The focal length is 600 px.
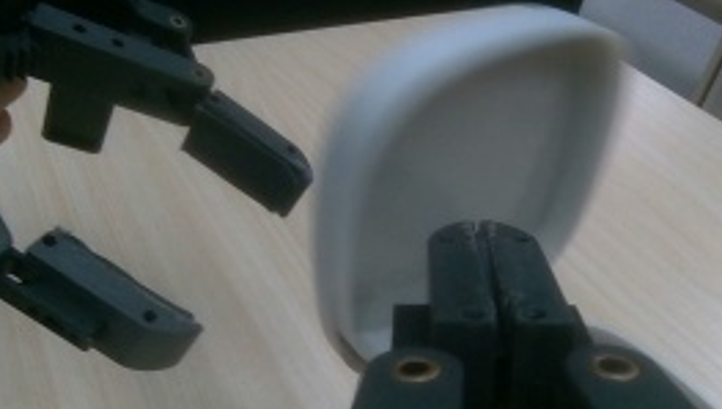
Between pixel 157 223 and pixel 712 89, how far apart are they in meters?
1.680

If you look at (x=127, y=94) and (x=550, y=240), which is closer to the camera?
(x=550, y=240)

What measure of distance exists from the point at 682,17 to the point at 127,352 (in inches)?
90.60

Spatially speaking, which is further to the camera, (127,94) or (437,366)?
(127,94)

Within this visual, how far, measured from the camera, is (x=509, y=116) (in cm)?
11.4

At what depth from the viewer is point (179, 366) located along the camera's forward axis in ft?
0.825

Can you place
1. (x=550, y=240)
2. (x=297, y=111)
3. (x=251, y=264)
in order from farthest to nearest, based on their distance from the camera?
1. (x=297, y=111)
2. (x=251, y=264)
3. (x=550, y=240)

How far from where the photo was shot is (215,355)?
257 mm

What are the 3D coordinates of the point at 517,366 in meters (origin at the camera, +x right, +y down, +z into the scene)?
(0.020, 0.021, 0.074)

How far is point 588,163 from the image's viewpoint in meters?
0.142

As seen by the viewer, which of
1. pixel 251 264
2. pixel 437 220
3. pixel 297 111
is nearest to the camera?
pixel 437 220

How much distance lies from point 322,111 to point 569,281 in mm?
200

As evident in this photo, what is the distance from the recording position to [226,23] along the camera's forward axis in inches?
27.64

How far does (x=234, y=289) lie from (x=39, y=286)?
0.492ft

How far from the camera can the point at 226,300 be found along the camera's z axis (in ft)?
0.918

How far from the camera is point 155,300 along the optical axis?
0.139 meters

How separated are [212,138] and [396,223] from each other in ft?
0.335

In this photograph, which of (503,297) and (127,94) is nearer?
(503,297)

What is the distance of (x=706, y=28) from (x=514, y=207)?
2149mm

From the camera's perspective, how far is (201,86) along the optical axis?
0.605 ft

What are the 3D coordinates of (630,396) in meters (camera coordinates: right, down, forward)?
(0.030, 0.021, 0.062)

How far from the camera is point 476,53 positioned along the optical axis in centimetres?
9.7

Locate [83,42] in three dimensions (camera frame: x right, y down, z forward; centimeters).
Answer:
(-7.5, -4.4, 17.2)
